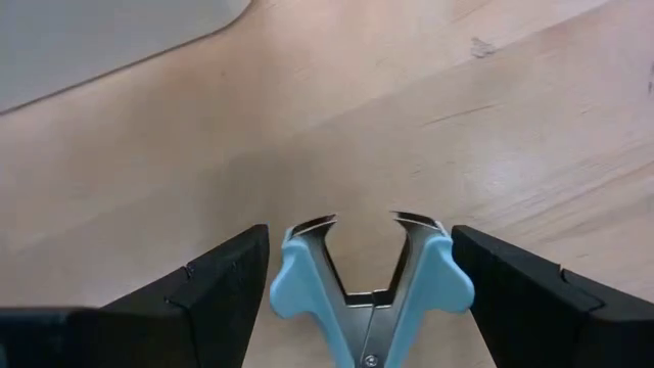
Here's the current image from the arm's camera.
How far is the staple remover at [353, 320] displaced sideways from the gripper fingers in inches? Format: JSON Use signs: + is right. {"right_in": -0.1}
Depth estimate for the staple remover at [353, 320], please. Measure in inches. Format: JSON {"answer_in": 4.0}
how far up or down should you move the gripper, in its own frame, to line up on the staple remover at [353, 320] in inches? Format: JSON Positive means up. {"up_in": -0.7}
